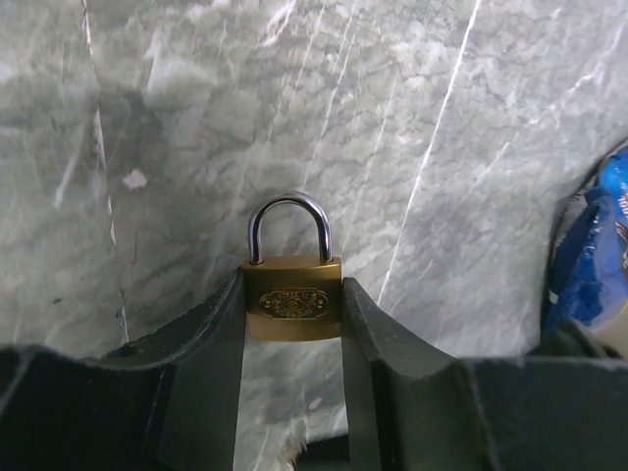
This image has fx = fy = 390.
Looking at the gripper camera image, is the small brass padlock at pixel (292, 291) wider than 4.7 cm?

Nope

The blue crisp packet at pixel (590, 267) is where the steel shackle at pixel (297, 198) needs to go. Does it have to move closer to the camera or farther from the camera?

farther

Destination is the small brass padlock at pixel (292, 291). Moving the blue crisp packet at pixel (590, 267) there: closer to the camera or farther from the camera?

closer

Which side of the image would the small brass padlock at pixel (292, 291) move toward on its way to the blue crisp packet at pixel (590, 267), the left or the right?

right

